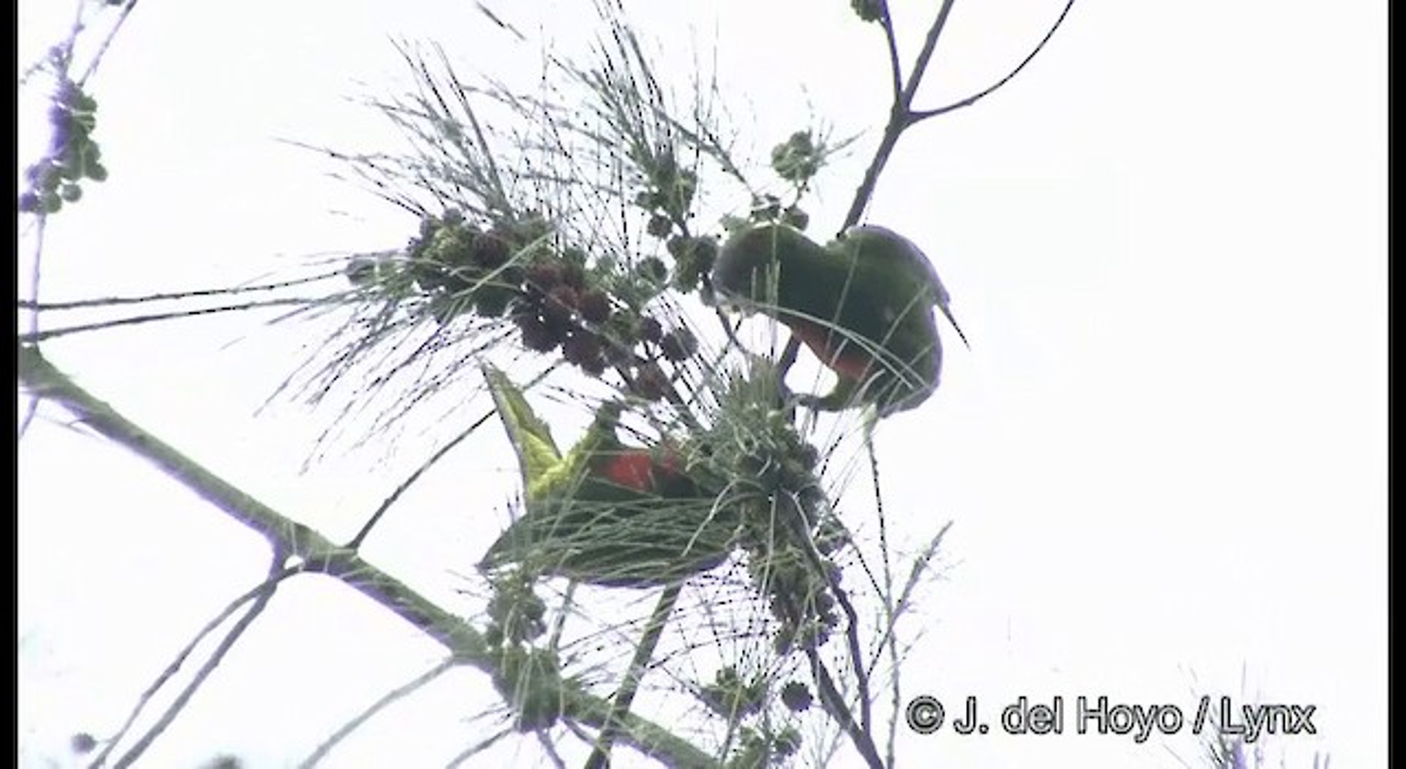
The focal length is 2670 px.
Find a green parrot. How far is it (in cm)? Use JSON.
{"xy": [605, 504], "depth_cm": 175.5}
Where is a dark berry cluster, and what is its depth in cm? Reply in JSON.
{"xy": [534, 295], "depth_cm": 174.0}
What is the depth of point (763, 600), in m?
1.731
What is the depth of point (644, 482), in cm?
176.1
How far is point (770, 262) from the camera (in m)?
1.786
